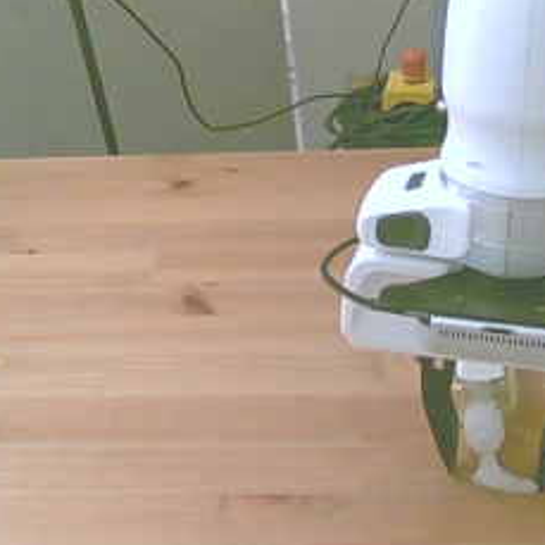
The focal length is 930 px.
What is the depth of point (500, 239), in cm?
49.0
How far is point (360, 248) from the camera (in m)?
0.54
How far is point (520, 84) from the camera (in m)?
0.45
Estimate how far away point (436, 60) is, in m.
0.53
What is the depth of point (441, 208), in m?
0.50
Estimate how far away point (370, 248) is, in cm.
53.2
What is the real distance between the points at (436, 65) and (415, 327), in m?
0.15
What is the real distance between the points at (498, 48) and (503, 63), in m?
0.007
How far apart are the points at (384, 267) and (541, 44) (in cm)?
16.9
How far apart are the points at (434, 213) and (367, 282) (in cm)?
7.2
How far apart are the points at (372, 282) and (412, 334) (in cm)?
4.2
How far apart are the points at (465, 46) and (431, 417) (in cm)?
25.3
